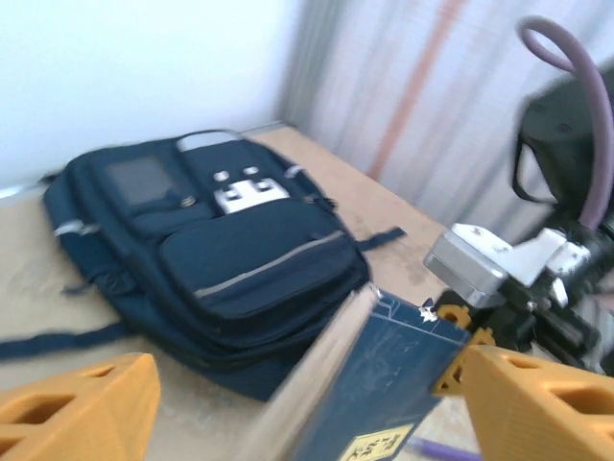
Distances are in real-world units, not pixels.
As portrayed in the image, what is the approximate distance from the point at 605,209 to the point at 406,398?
16.6 centimetres

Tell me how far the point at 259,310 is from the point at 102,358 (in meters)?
0.17

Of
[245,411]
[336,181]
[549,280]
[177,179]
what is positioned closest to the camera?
[549,280]

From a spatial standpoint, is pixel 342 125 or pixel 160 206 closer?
pixel 160 206

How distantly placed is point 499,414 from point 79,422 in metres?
0.08

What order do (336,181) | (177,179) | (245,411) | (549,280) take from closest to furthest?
1. (549,280)
2. (245,411)
3. (177,179)
4. (336,181)

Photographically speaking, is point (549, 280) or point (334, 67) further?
point (334, 67)

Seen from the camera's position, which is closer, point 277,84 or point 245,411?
point 245,411

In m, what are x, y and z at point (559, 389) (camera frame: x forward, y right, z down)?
(0.071, 0.049, 0.030)

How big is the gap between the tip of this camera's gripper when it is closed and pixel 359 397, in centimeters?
12.8

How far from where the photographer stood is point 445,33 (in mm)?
707

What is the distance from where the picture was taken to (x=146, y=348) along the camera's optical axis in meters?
0.40

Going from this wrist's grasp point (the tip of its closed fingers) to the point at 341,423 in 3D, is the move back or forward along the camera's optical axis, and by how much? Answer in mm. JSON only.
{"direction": "forward", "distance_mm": 116}

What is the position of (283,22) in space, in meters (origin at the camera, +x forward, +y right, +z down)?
(0.825, -0.045, -0.458)

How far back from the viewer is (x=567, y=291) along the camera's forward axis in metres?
0.20

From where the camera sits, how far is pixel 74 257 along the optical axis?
1.367ft

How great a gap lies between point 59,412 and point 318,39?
3.095ft

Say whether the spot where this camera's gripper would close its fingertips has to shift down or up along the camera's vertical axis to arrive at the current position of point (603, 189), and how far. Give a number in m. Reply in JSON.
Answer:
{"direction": "up", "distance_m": 0.056}

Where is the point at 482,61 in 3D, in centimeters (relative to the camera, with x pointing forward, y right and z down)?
(68.8, 32.9, -31.1)

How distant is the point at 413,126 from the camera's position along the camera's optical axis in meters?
0.81

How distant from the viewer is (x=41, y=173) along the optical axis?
1.983ft

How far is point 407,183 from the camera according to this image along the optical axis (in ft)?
2.86

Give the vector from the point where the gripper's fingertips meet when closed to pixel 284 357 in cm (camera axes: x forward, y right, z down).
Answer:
(29.2, -2.2, 9.6)

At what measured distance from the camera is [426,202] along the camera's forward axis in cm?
85.6

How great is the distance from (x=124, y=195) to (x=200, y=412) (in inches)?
11.05

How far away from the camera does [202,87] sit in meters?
0.76

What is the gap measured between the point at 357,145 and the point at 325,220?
421mm
